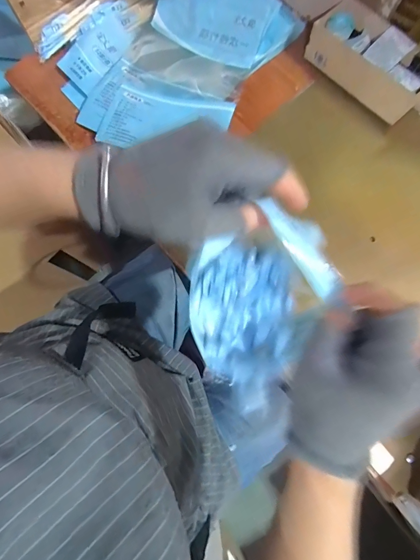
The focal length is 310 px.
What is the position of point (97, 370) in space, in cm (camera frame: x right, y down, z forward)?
(-13.2, 10.6, 36.6)

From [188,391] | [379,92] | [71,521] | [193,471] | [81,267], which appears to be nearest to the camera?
[71,521]

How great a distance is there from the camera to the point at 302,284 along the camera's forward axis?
0.231 m

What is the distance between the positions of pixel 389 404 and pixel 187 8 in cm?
66.6

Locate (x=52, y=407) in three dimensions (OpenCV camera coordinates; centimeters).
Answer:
(-10.5, 8.5, 20.8)

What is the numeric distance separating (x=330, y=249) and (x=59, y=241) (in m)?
0.608

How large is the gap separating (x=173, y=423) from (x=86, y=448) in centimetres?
19.1

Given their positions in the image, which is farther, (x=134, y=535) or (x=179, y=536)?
(x=179, y=536)

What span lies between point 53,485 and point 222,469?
12.16 inches

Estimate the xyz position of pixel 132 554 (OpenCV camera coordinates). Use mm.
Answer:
(-47, 165, 191)

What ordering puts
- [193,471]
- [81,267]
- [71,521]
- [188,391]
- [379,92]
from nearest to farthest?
1. [71,521]
2. [193,471]
3. [188,391]
4. [379,92]
5. [81,267]

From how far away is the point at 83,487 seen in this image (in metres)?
0.200

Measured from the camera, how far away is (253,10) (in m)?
0.522

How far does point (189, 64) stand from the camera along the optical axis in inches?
20.54

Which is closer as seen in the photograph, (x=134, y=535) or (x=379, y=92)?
(x=134, y=535)

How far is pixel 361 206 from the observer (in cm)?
61.0

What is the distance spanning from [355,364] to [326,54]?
0.565m

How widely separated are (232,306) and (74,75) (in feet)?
1.701

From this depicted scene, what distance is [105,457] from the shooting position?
0.219 metres

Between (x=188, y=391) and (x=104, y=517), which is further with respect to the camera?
(x=188, y=391)

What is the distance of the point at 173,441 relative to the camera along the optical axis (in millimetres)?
370

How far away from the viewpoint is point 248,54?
0.534 metres

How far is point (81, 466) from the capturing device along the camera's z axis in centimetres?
20.3
